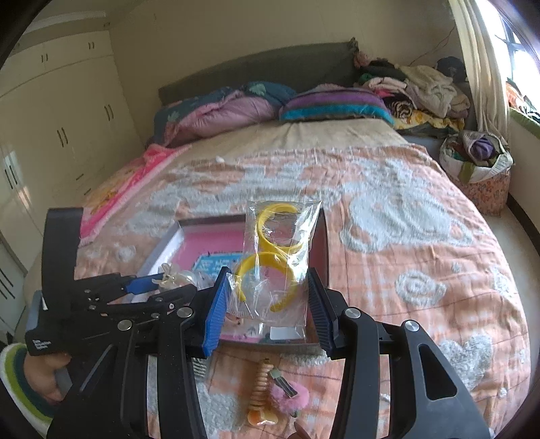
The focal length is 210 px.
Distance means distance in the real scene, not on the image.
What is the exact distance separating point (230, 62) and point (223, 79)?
0.23 m

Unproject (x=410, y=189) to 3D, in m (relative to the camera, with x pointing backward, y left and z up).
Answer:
(-0.380, -0.316, 0.071)

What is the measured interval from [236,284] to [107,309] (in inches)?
4.46

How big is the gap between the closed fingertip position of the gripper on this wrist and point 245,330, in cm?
14.2

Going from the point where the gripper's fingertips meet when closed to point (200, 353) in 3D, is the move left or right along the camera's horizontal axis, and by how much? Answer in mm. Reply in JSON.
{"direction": "left", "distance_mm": 25}

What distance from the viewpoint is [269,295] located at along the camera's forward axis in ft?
0.37

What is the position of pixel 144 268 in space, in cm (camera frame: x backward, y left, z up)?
(-31.7, 22.0, -8.4)

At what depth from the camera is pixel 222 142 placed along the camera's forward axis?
42.18 inches

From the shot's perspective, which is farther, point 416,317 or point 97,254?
point 97,254

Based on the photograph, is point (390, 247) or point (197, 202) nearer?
point (390, 247)

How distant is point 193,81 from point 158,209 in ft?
6.45

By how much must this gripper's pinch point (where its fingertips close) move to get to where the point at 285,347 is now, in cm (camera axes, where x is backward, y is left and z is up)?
(-5.1, -1.6, -9.1)

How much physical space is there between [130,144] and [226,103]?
6.515 feet

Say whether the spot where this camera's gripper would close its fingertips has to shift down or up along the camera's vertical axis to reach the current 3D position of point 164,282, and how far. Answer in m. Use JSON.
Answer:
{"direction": "down", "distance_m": 0.028}

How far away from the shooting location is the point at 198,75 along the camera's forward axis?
1.73 m

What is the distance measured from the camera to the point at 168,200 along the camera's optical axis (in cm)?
59.0

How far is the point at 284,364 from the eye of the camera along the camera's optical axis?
190mm

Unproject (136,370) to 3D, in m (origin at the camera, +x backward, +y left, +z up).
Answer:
(-0.044, 0.044, -0.049)

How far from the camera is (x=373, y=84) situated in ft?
3.57

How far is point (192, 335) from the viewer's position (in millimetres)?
64

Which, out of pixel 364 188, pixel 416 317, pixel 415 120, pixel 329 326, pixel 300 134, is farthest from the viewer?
pixel 415 120

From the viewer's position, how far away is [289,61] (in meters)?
1.50

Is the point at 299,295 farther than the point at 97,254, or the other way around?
the point at 97,254

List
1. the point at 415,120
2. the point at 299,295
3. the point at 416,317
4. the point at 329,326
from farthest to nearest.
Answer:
the point at 415,120 → the point at 416,317 → the point at 299,295 → the point at 329,326

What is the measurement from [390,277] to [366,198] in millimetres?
202

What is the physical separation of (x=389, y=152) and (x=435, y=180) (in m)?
0.18

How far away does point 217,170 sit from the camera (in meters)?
0.66
